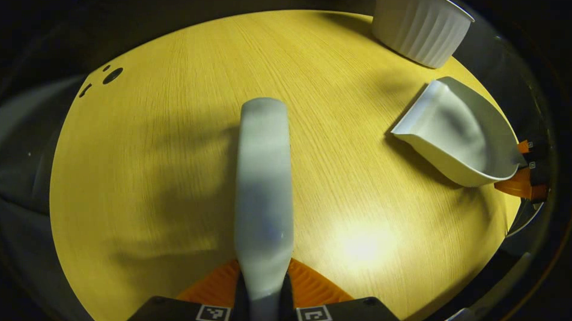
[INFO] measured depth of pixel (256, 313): 8.0 centimetres
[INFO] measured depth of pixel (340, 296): 8.5 centimetres
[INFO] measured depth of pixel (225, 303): 7.4 centimetres
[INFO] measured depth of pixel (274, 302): 8.6 centimetres
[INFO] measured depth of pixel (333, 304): 7.2 centimetres
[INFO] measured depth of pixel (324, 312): 6.4 centimetres
